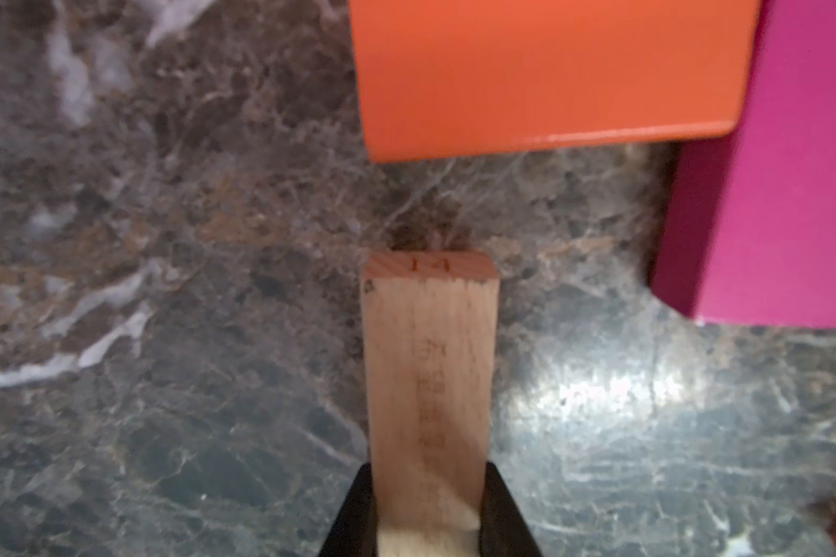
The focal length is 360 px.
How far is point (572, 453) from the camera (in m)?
0.095
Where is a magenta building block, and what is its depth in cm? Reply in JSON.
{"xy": [786, 191], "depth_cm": 5.9}
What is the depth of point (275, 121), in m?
0.073
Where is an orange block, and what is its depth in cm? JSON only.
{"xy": [506, 57], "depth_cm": 5.6}
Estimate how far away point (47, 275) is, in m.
0.086
